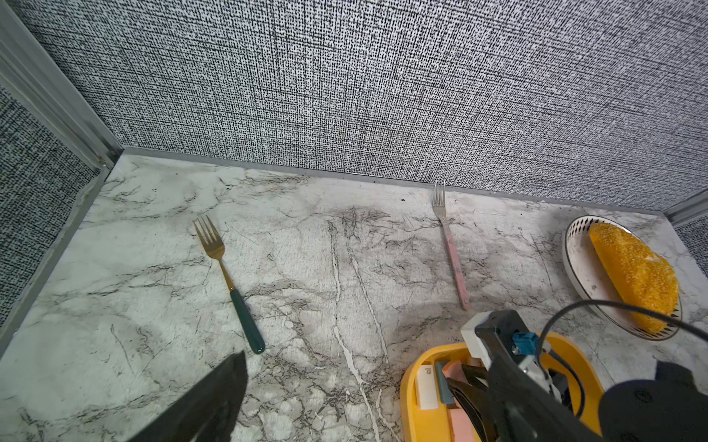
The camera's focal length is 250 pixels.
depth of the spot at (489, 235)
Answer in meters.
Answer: 0.436 m
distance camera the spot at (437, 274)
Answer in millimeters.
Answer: 385 mm
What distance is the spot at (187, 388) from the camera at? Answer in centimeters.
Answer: 26.8 cm
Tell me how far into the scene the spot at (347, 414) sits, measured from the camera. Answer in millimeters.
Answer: 284 mm
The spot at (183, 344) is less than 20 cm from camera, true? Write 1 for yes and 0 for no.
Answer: 0
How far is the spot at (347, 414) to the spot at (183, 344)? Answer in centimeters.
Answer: 20.4 cm
